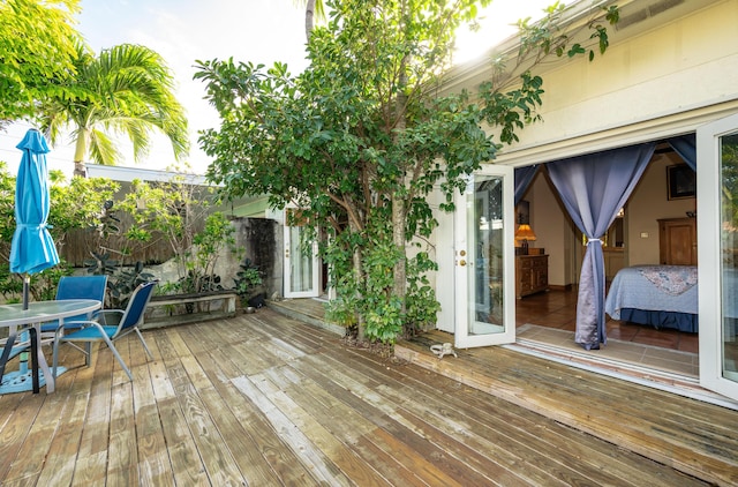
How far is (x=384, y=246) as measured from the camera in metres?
3.18

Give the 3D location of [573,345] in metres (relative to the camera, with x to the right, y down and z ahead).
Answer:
(2.17, 1.08, 3.15)

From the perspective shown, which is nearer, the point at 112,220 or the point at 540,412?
the point at 540,412

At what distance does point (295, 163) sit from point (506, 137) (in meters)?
2.19

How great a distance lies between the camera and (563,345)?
3156mm

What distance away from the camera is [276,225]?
6.68 metres

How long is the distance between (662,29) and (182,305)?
6.89 m

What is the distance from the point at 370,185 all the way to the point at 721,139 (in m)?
2.90

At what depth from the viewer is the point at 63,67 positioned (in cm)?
445

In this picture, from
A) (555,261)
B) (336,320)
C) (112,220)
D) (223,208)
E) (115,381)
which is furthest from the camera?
(223,208)

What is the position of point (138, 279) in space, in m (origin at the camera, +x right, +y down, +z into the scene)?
(-3.53, 0.56, 4.57)

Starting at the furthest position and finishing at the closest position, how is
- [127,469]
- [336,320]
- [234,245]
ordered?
[234,245], [336,320], [127,469]

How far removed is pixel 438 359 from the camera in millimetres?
2900

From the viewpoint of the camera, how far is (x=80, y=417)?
6.98ft

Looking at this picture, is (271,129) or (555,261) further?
(555,261)

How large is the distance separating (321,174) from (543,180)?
581 centimetres

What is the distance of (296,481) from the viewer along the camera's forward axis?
151 cm

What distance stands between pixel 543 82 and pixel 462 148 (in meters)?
1.25

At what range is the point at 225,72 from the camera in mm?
2533

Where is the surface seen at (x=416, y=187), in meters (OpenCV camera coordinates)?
(0.53, -0.62, 3.29)

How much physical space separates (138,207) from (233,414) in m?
4.53

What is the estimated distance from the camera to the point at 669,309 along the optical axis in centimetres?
358

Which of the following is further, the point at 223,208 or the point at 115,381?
the point at 223,208
